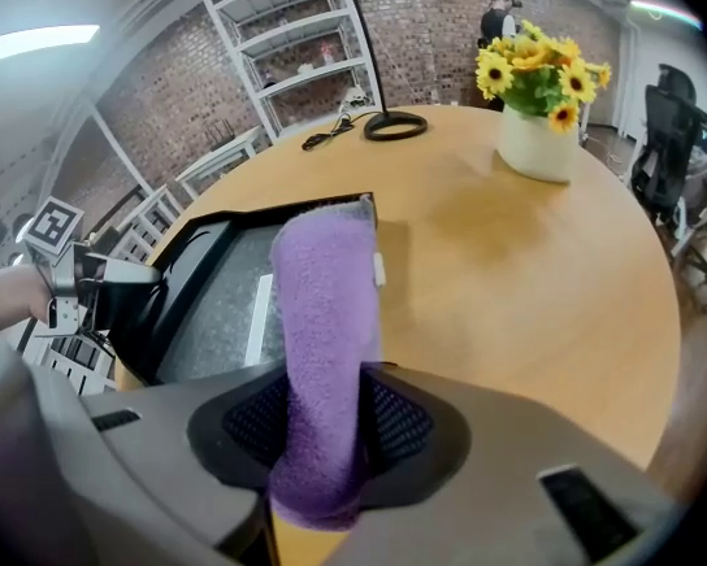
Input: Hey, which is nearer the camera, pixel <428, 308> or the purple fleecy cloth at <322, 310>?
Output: The purple fleecy cloth at <322, 310>
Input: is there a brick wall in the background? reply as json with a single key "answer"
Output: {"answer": "yes"}
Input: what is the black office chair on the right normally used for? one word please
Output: sitting
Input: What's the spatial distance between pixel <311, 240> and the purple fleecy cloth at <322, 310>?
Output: Approx. 36 mm
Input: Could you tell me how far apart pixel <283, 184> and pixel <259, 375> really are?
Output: Approx. 338 mm
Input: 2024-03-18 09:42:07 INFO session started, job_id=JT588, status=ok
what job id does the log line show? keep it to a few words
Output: job id JT588
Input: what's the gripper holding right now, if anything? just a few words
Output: a purple fuzzy cloth
